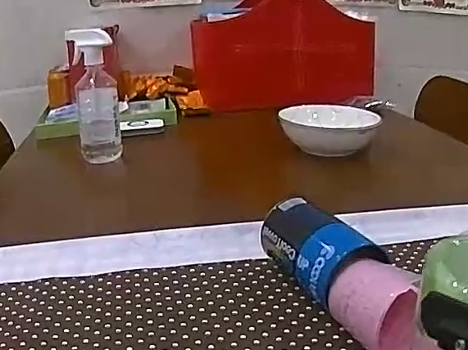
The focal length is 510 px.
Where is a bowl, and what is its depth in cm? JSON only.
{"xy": [328, 130], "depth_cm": 73.2}
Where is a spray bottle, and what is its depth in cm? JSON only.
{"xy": [95, 90], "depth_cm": 74.6}
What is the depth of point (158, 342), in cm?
37.4
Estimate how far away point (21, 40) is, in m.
1.095
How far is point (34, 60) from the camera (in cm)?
112.4
